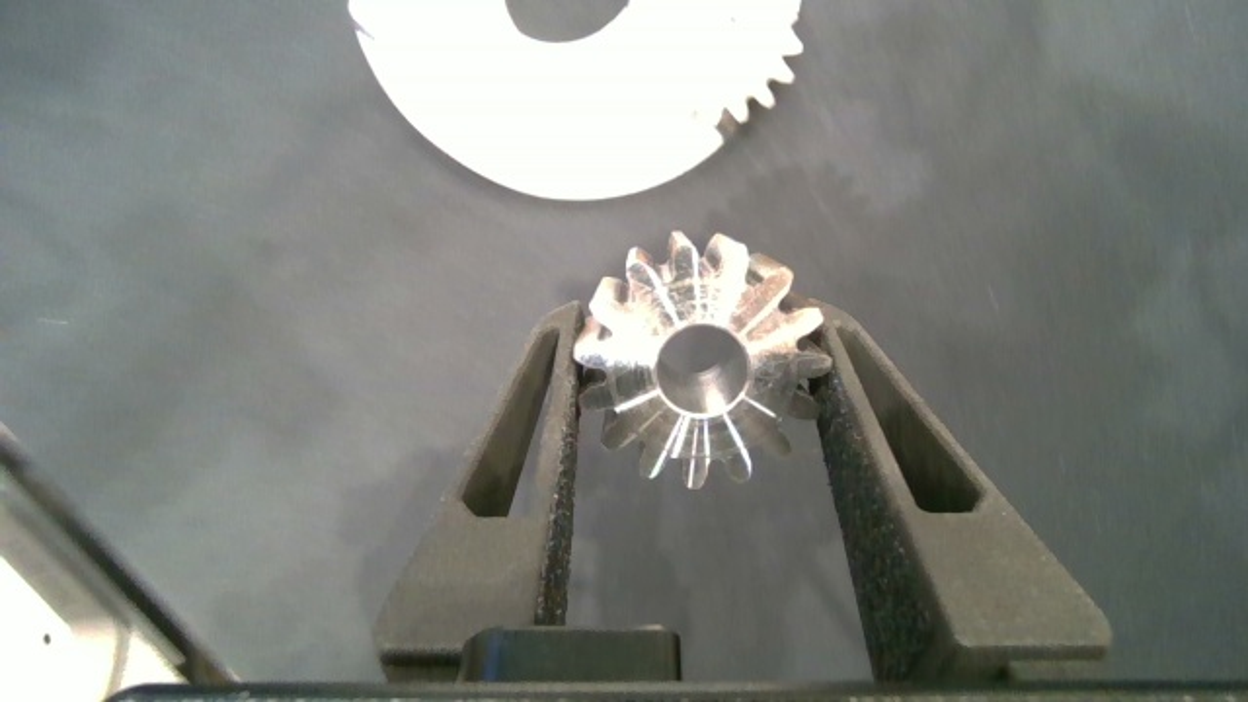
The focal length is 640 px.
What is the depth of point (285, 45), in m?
0.214
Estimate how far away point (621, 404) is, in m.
0.102
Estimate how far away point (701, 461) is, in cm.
10.4
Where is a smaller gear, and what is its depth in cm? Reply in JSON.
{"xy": [730, 363], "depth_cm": 10.6}
